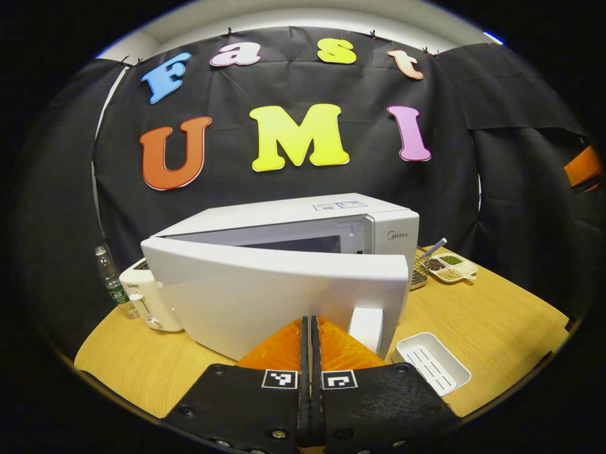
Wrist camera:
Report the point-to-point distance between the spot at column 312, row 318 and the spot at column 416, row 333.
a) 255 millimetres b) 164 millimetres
a

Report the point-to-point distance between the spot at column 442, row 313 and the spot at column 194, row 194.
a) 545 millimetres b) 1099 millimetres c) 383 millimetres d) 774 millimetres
d

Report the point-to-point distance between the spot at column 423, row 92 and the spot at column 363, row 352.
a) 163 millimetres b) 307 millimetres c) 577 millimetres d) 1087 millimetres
d

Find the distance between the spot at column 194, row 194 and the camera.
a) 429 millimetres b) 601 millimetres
b

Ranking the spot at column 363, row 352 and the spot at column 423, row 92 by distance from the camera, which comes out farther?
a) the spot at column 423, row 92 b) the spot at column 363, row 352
a

